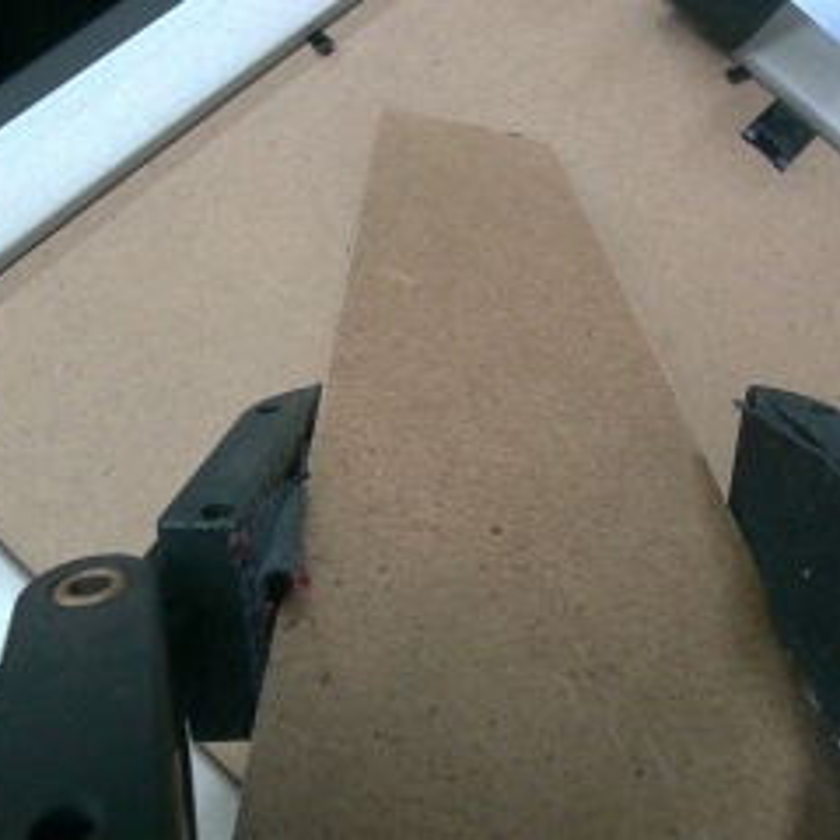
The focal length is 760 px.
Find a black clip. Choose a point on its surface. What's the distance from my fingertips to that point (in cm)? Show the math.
Where the fingertips would meet: pixel (499, 387), depth ≈ 10.8 cm
Black clip: pixel (778, 134), depth ≈ 19.4 cm
Forward = object depth - fingertip depth = 19.4 - 10.8 = 8.6 cm
Right of the fingertips ≈ 7.6 cm
Down from the fingertips ≈ -6.9 cm
Distance = sqrt(forward^2 + right^2 + down^2) = sqrt(8.6^2 + 7.6^2 + (-6.9)^2) = 13.4 cm
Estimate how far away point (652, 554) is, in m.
0.086
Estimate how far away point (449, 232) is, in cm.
14.3
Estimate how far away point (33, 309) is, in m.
0.141
